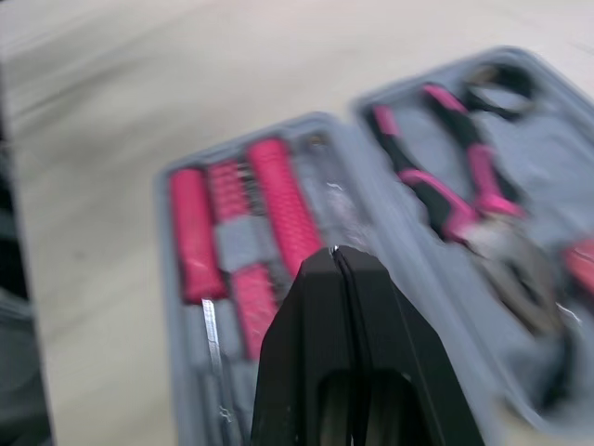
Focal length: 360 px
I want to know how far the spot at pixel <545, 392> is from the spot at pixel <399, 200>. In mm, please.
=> 104 millimetres
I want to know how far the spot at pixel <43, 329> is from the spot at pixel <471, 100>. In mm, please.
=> 290 millimetres
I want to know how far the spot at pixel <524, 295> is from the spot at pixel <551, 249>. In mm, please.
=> 29 millimetres
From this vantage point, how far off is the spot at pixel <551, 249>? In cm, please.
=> 16.9 centimetres
